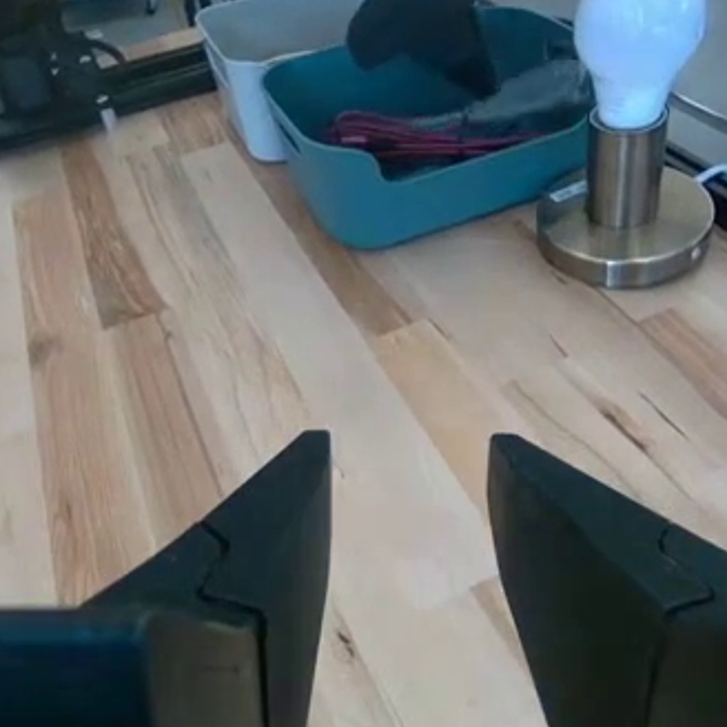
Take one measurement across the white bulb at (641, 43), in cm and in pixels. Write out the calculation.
True span ≈ 5.7 cm
Opposite edges: (576, 9), (684, 66)
Span in pixels = √((684 - 576)² + (66 - 9)²) = 122 px
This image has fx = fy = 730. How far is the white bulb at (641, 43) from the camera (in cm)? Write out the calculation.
Depth = focal length · true span / span in pixels = 730 · 5.7 / 122 = 34.1 cm
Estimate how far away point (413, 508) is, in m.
0.31
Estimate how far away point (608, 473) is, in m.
0.31
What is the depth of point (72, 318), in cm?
43.2
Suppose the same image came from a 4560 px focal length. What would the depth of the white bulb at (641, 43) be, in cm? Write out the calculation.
Depth = focal length · true span / span in pixels = 4560 · 5.7 / 122 = 213.0 cm
